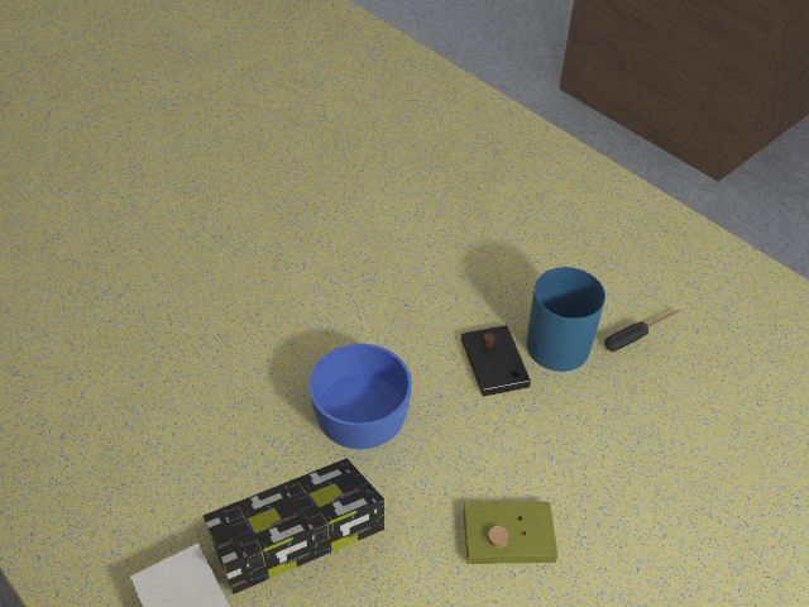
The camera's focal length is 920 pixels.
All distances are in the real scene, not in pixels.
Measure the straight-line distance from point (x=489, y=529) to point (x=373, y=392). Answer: 7.7 inches
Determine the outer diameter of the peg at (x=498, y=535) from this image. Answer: 0.7 inches
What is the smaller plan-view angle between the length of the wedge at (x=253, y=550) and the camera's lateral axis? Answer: 26°
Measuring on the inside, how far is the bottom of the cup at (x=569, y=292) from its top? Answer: 3.4 inches
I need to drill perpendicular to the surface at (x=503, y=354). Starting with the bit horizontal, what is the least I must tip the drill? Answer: 90°
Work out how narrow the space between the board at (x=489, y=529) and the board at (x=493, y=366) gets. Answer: 5.3 inches
